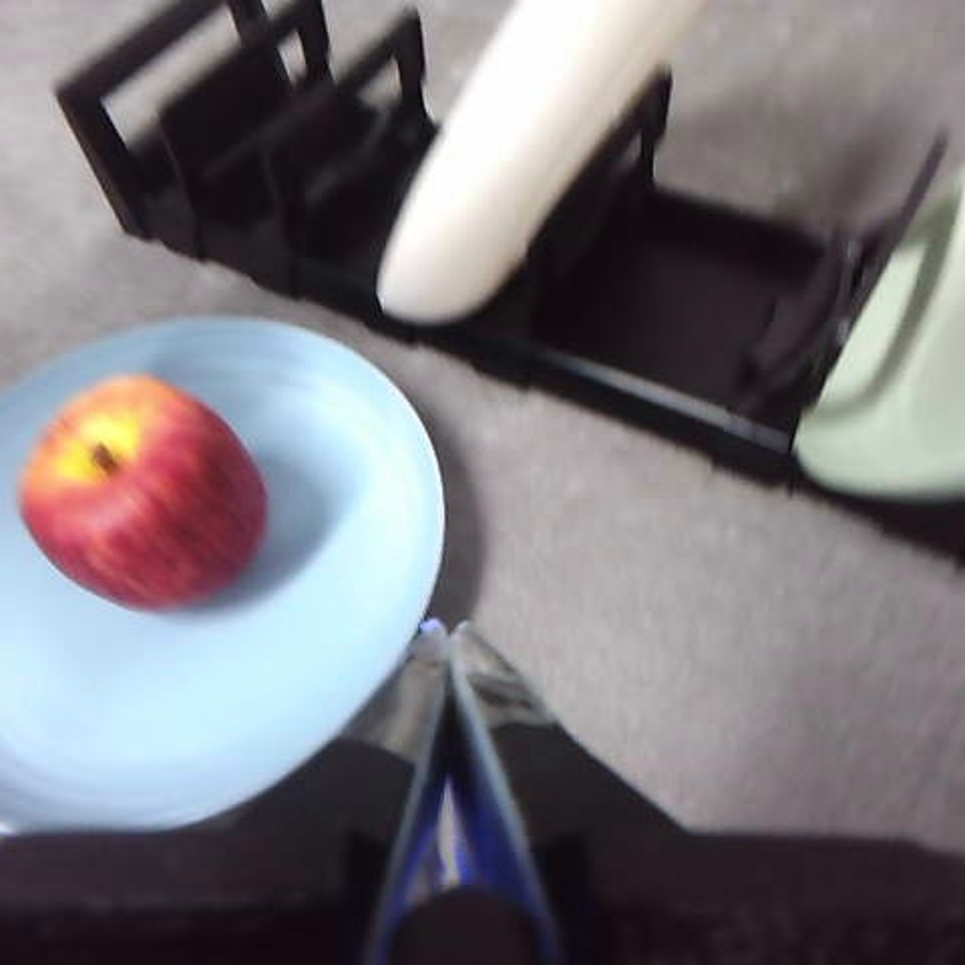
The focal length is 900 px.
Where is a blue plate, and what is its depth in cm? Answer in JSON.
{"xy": [39, 704], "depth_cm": 29.9}
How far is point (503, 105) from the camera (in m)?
0.222
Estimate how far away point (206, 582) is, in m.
0.290
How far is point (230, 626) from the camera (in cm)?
30.8
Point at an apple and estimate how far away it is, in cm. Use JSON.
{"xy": [141, 491], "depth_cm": 26.6}
